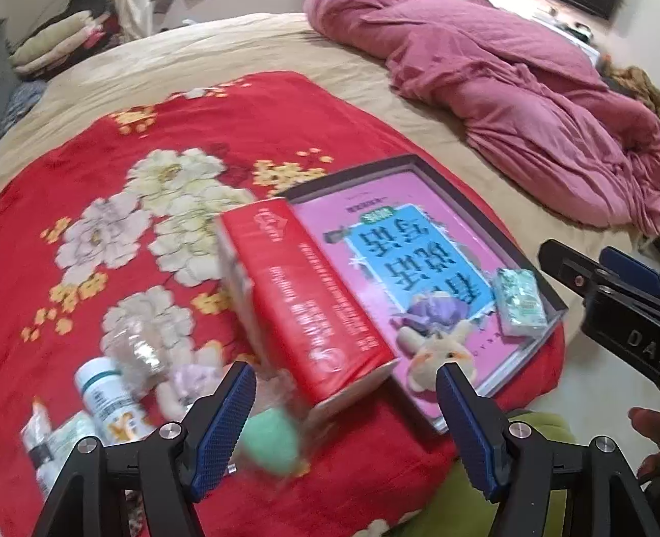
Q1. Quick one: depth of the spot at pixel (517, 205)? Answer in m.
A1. 0.438 metres

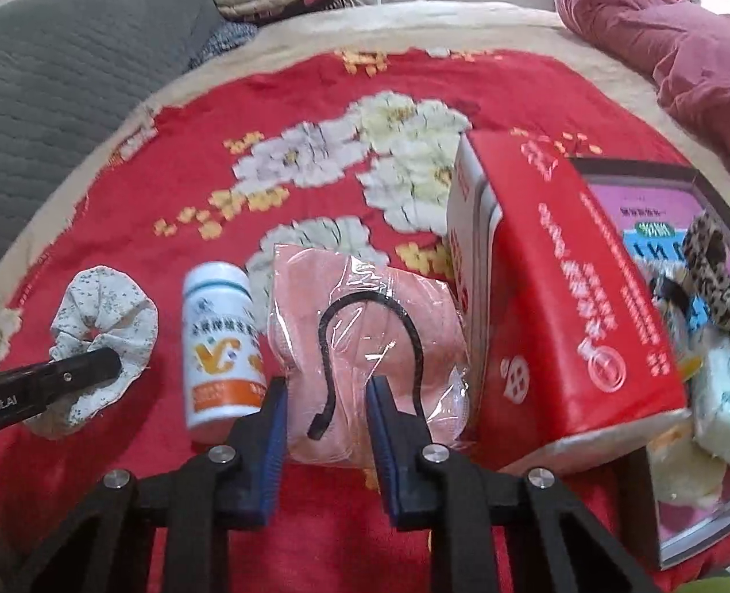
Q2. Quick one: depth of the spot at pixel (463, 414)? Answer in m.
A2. 0.141 metres

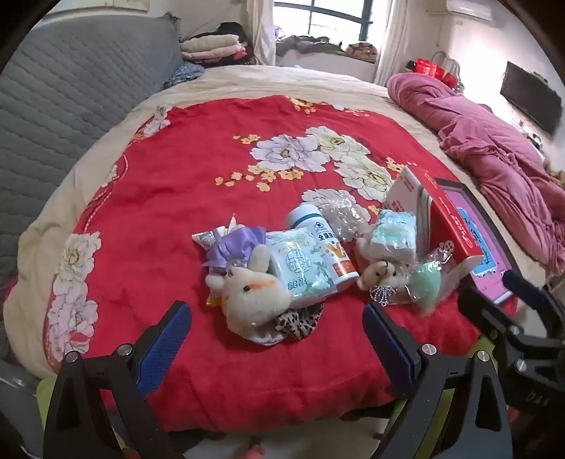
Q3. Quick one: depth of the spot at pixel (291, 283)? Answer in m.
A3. 0.188 metres

